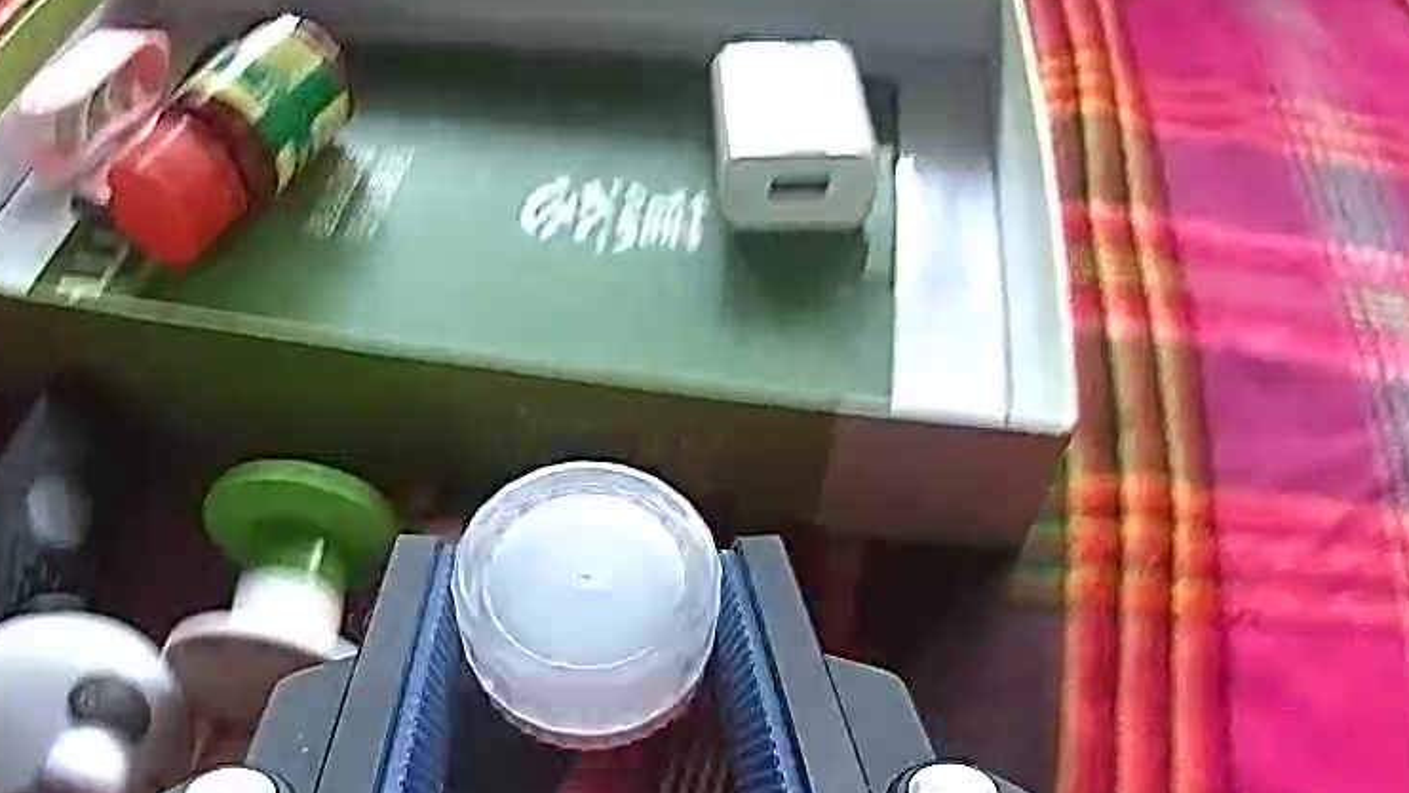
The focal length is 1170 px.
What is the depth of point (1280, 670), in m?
0.17
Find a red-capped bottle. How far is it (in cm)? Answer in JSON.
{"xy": [227, 141], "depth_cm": 23.9}
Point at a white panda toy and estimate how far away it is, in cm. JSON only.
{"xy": [52, 727], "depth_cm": 15.1}
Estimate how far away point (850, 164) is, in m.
0.23
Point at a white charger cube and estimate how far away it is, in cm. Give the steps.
Location: (793, 132)
Edges: (713, 140), (876, 136)
Size in the image = sqrt((876 - 713)^2 + (140 - 136)^2) = 163 px
Actual size: about 3.4 cm
Distance = focal length * actual size / size in the image = 1170 * 3.4 / 163 = 24.4 cm
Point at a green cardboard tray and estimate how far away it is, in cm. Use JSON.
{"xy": [945, 335], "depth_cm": 22.3}
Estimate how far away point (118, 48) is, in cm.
28.0
